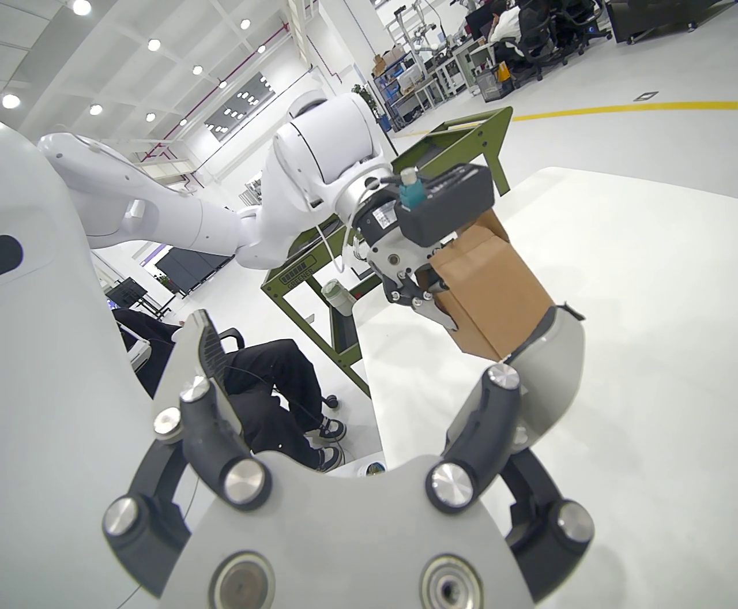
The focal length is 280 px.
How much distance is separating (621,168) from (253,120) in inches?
247.38

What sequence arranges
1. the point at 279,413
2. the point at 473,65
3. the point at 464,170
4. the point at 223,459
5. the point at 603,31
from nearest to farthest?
1. the point at 223,459
2. the point at 464,170
3. the point at 279,413
4. the point at 603,31
5. the point at 473,65

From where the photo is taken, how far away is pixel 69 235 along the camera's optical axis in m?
0.22

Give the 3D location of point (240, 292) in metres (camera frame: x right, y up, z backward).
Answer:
(-1.668, 0.054, -4.122)

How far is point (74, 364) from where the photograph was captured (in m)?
0.21

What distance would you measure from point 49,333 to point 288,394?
939 millimetres

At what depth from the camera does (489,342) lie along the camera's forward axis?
0.24 m

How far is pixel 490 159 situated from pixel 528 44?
14.837ft

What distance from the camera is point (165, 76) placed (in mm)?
4470

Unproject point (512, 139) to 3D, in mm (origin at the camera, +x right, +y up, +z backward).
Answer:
(1681, 1629, -2726)

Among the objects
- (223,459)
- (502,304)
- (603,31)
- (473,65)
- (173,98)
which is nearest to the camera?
(223,459)

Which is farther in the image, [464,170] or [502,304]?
[502,304]

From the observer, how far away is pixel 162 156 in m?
5.70

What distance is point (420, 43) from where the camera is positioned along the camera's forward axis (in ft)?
15.78

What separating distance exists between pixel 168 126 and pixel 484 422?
25.309 feet

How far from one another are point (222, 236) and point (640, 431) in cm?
57.8

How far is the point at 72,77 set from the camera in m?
3.16

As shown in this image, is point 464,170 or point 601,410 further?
point 601,410

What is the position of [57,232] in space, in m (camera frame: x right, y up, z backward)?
(-0.232, 0.051, -0.207)

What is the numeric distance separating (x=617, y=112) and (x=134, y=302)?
245.88 inches

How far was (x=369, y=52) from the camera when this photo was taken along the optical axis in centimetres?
491.4

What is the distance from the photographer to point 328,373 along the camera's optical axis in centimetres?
164.4

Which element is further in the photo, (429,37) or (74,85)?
(429,37)
